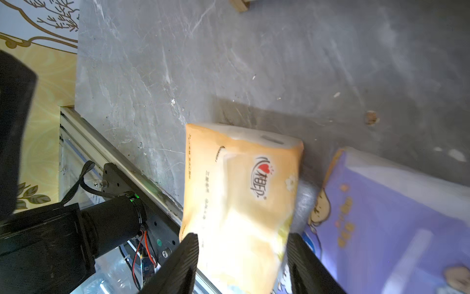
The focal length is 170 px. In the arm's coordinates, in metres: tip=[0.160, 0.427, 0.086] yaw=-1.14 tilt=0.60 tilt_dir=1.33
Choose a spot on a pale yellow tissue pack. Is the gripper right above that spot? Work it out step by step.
Pale yellow tissue pack: at (242, 179)
Where the gripper would land: (257, 221)
Error right in the image ~ -0.011 m
Error up in the image ~ 0.028 m
Image right, in the arm's axes = (cos(yaw), sin(yaw)) = (cos(-1.14), sin(-1.14)) = (0.418, -0.909)
Image up, in the arm's axes = (-sin(yaw), cos(yaw)) = (0.909, 0.418)
Move = error right * image right + error up * image up = -0.011 * (0.418, -0.909) + 0.028 * (0.909, 0.418) = (0.021, 0.022) m
New position = tip + move = (0.160, 0.427) + (0.021, 0.022) = (0.181, 0.449) m
Distance to move = sqrt(0.021**2 + 0.022**2) = 0.030 m
Lined up (within 0.02 m)? 0.030 >= 0.02, so no
